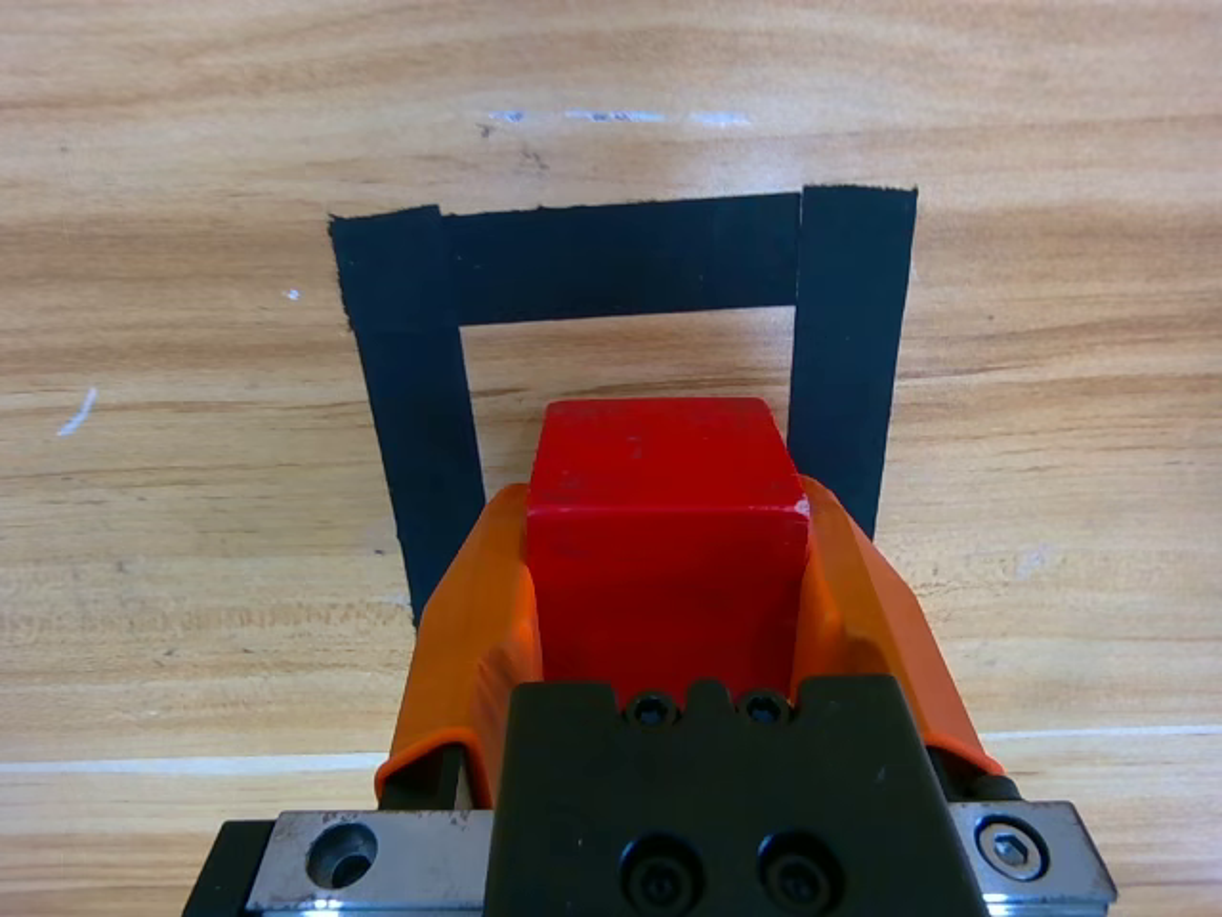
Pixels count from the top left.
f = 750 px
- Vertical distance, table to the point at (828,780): 8.8 cm.
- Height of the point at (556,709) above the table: 7.8 cm.
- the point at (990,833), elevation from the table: 8.7 cm.
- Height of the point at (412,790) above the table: 7.8 cm.
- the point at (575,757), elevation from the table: 8.4 cm.
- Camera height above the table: 13.6 cm.
